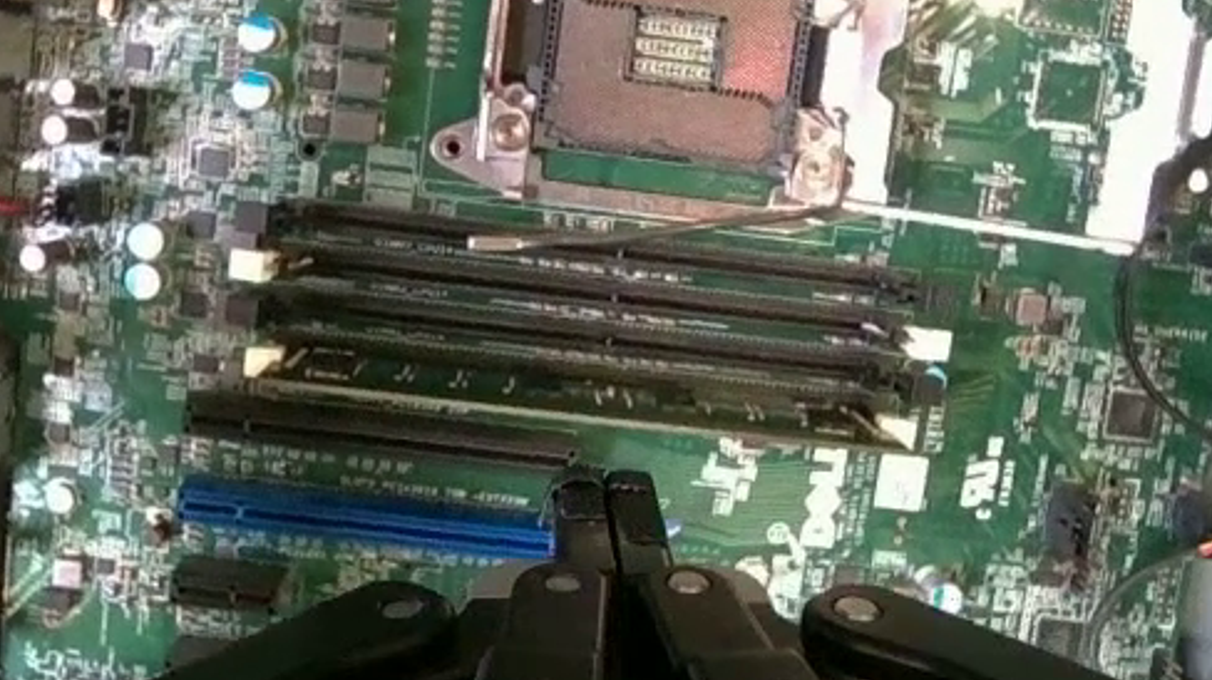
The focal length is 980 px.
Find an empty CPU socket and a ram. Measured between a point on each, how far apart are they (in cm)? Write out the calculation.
Empty CPU socket: at (674, 55), depth ≈ 21.9 cm
Ram: at (589, 385), depth ≈ 21.8 cm
Difference across the image ≈ 7.6 cm
Depth difference = 21.9 - 21.8 = 0.1 cm
Total distance = √(difference across the image² + depth difference²) = √(7.6² + 0.1²) = 7.6 cm
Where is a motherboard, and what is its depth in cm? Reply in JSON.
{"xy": [1031, 80], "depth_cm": 22.1}
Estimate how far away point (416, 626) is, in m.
0.097
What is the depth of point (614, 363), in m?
0.225
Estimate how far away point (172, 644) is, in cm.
23.2
